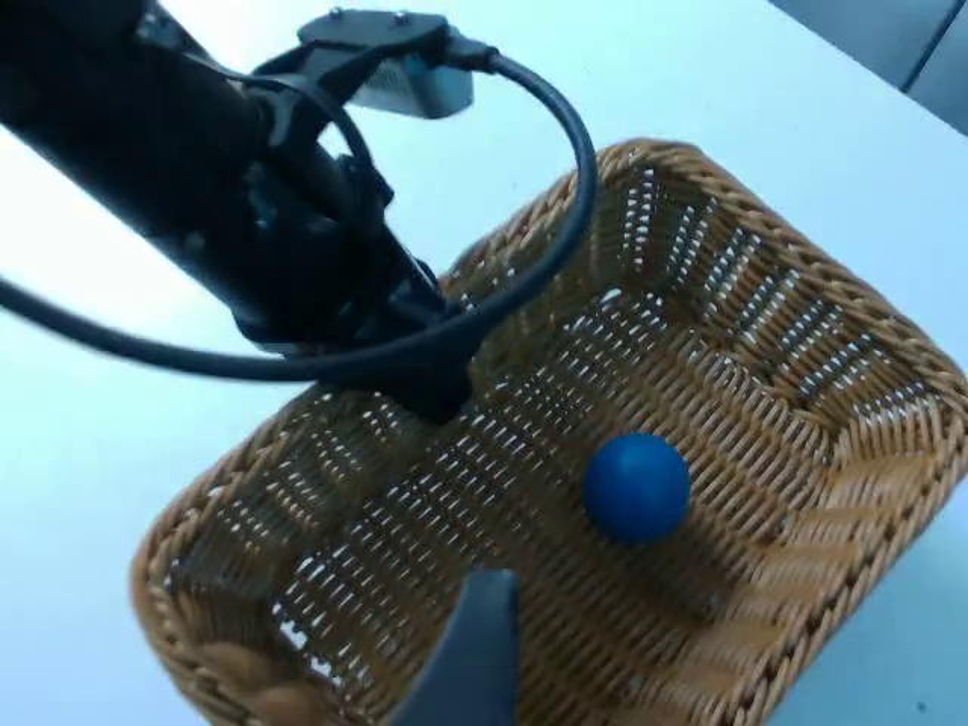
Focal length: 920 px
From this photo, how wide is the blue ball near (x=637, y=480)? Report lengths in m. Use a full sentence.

The true width of the blue ball near (x=637, y=480) is 0.047 metres.

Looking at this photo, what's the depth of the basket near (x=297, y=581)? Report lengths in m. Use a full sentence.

Seen from the camera, the basket near (x=297, y=581) lies at a depth of 0.418 metres.

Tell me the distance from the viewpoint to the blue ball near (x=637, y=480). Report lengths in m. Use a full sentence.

The range from the camera to the blue ball near (x=637, y=480) is 0.406 metres.

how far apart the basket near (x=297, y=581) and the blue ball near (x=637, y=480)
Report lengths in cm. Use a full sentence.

The basket near (x=297, y=581) and the blue ball near (x=637, y=480) sit about 16.0 centimetres from each other.

